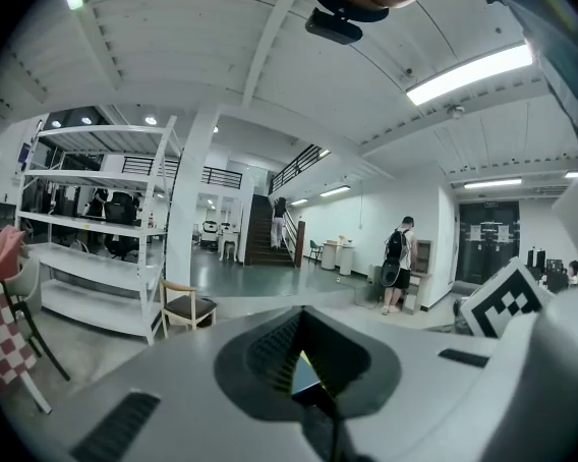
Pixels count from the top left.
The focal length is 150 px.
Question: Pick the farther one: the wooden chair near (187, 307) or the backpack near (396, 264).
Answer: The farther one is the backpack.

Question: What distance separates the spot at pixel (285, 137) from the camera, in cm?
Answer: I'd estimate 590.0 cm.

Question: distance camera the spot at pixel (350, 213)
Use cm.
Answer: Close to 405.6 cm.

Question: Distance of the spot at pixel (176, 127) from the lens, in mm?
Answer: Roughly 4106 mm from the viewpoint.

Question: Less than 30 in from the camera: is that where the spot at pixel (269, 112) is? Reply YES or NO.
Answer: NO

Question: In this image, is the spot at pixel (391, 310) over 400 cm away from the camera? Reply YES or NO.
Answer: NO

